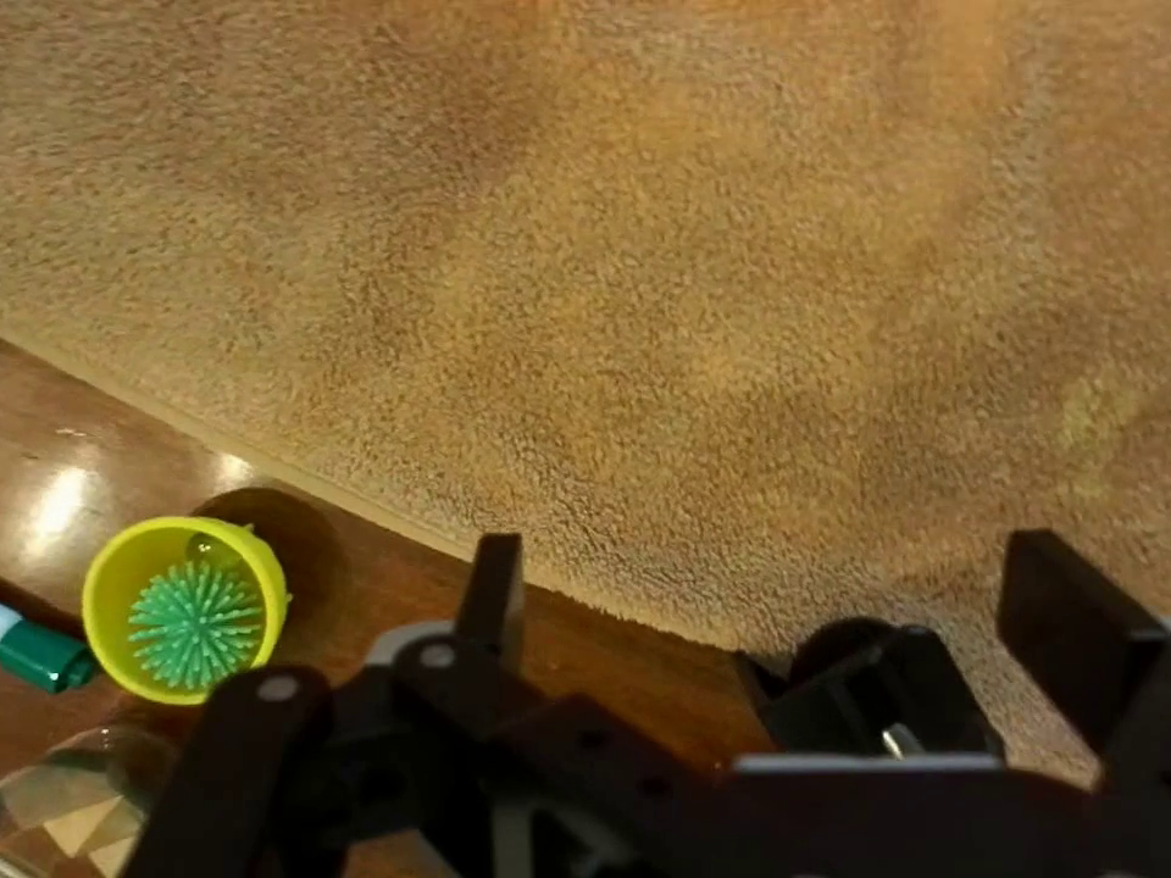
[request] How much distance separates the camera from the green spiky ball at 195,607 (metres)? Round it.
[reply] 0.27 m
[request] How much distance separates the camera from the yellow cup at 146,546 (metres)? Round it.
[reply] 0.27 m
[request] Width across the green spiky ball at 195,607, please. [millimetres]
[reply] 38 mm
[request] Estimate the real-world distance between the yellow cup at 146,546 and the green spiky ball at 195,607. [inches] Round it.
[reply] 1 in
